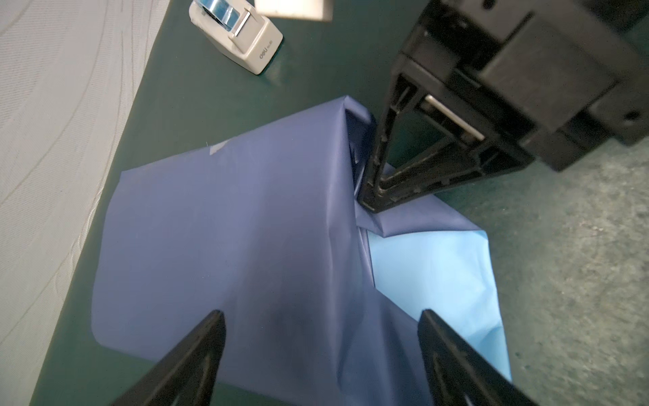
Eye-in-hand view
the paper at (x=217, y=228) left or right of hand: left
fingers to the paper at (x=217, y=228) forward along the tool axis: 0.07 meters
